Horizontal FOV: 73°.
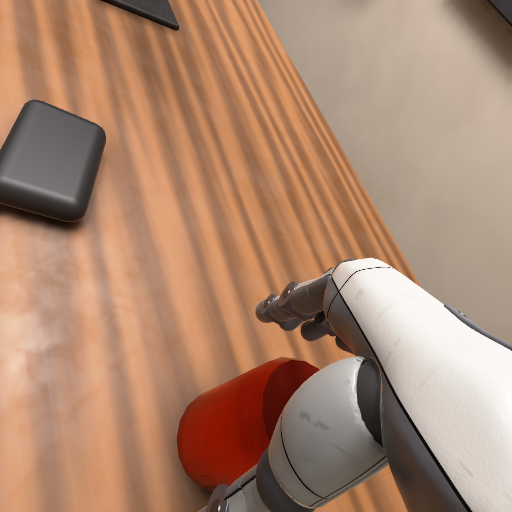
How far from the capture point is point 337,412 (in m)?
0.09

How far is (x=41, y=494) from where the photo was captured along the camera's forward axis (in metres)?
0.22

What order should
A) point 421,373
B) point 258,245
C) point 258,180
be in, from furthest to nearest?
point 258,180 → point 258,245 → point 421,373

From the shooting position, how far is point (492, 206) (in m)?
1.06

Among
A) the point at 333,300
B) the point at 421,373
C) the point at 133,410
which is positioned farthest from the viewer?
the point at 133,410

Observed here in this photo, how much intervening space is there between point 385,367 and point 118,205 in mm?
342

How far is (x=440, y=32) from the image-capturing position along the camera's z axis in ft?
3.75

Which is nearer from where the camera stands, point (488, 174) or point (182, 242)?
point (182, 242)

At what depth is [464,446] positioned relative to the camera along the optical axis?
0.208 feet

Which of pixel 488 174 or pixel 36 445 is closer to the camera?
pixel 36 445

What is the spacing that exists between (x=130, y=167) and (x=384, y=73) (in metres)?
1.24

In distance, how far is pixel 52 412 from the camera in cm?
24.8

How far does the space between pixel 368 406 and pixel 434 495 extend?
25 mm

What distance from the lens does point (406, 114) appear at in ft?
4.08

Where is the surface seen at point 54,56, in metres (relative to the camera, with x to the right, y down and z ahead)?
(-0.248, -0.245, 0.422)

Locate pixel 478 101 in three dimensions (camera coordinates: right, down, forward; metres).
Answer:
(0.694, -0.482, 1.072)

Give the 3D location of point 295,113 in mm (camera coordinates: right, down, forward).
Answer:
(84, -302, 727)

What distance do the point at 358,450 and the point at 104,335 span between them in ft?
0.85

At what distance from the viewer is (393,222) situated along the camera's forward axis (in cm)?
130.5

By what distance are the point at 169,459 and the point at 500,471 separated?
10.78 inches

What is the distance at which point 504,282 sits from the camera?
1.05 metres

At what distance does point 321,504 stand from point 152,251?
30.1 centimetres
